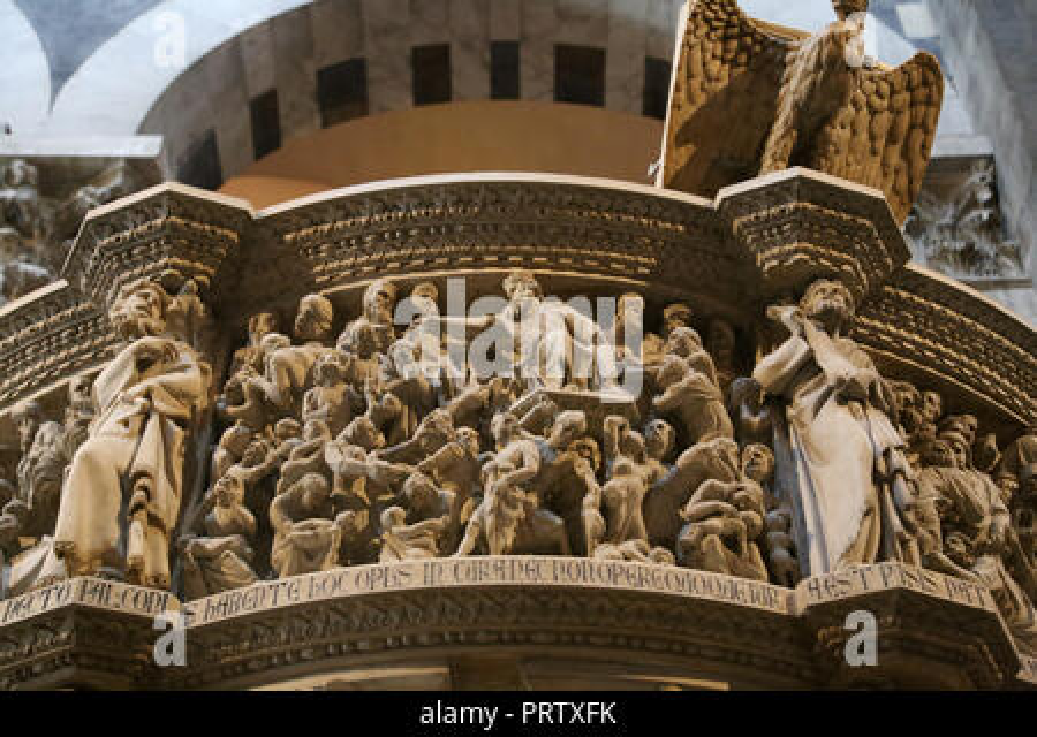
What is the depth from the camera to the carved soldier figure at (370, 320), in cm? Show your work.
Edges: (394, 284), (354, 358)
Actual size across the line of sight ≈ 32.3 cm
Size in the image = sqrt((394 - 354)^2 + (358 - 284)^2) = 84 px
Focal length ≈ 1580 px
Distance = focal length * actual size / size in the image = 1580 * 32.3 / 84 = 607.5 cm
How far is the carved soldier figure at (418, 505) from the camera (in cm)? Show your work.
Edges: (416, 471), (416, 558)
Actual size across the line of sight ≈ 29.7 cm
Size in the image = 558 - 471 = 87 px
Distance = focal length * actual size / size in the image = 1580 * 29.7 / 87 = 539.4 cm
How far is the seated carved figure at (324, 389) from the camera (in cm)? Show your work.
Edges: (329, 352), (305, 428)
Actual size across the line of sight ≈ 29.6 cm
Size in the image = sqrt((329 - 305)^2 + (428 - 352)^2) = 80 px
Distance = focal length * actual size / size in the image = 1580 * 29.6 / 80 = 584.6 cm
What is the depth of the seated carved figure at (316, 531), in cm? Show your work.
Edges: (309, 473), (309, 573)
Actual size across the line of sight ≈ 34.2 cm
Size in the image = 573 - 473 = 100 px
Distance = focal length * actual size / size in the image = 1580 * 34.2 / 100 = 540.4 cm
